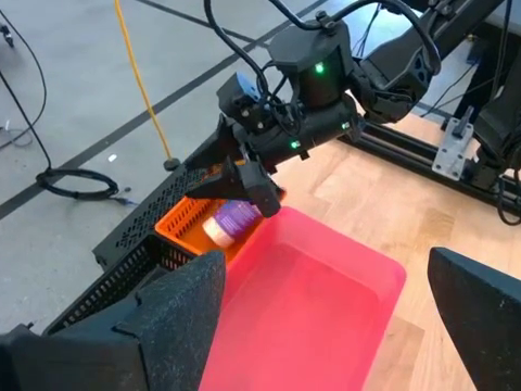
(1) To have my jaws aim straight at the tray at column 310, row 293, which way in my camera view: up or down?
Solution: down
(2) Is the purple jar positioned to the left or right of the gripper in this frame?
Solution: left
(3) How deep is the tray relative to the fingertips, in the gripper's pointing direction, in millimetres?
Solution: about 296 mm
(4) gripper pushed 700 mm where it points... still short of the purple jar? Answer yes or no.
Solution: no
